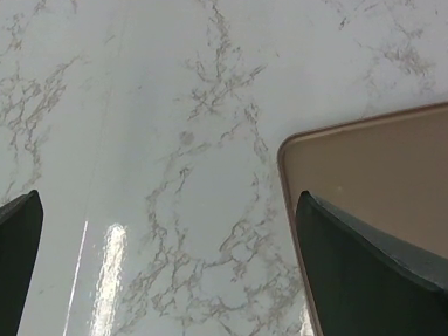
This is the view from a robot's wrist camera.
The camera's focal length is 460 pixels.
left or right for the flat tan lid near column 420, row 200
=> right
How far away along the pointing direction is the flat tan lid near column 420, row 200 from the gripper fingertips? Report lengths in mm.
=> 115 mm
